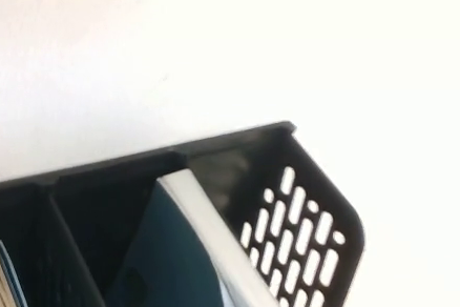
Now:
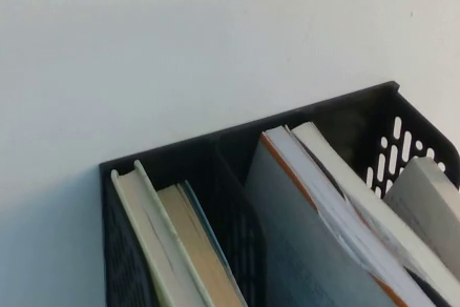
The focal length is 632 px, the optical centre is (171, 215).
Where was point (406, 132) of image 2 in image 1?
[299, 188]
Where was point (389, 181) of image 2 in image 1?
[269, 243]
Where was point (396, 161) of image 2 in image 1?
[281, 221]
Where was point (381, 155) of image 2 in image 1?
[263, 210]
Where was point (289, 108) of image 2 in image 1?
[160, 145]
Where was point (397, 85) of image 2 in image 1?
[293, 127]
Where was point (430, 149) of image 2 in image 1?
[326, 214]
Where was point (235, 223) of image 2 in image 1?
out of view
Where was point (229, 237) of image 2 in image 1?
out of view
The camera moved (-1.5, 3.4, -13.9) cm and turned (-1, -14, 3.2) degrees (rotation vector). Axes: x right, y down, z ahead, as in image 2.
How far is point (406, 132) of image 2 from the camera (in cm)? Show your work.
In image 1: (299, 188)
Lens distortion: small
With the camera's turn undone = (299, 188) rotated by (1, 14, -3.2) degrees = (470, 162)
Parallax in x = 470 − 406 = 64 px
Pixels from centre = 470 − 171 = 299 px
Depth = (focal length × move right − pixels from centre × move ahead) / parallax = (632 × (-1.5) − 299 × (-13.9)) / 64 = (-948 − (-4156.1)) / 64 = 3208.1 / 64 = 50.1 cm
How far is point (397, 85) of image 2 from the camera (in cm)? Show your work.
In image 1: (293, 127)
Lens distortion: small
With the camera's turn undone = (293, 127) rotated by (1, 14, -3.2) degrees = (459, 96)
Parallax in x = 459 − 397 = 62 px
Pixels from centre = 459 − 171 = 288 px
Depth = (focal length × move right − pixels from centre × move ahead) / parallax = (632 × (-1.5) − 288 × (-13.9)) / 62 = (-948 − (-4003.2)) / 62 = 3055.2 / 62 = 49.3 cm
